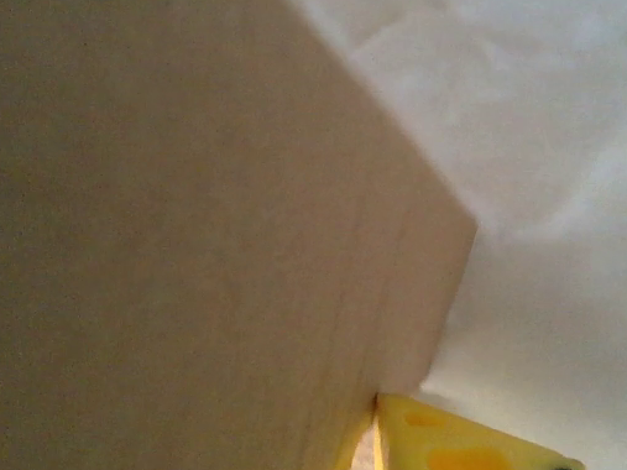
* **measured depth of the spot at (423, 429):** 0.07m
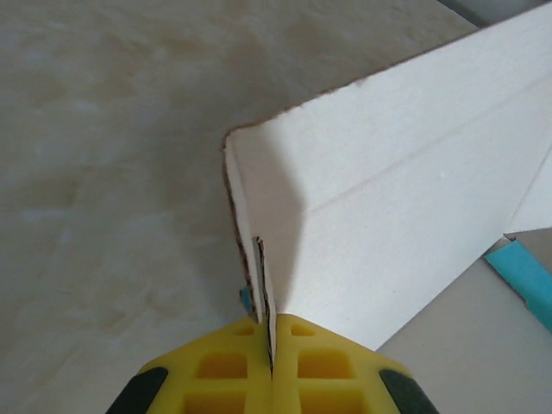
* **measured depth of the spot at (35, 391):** 0.16m
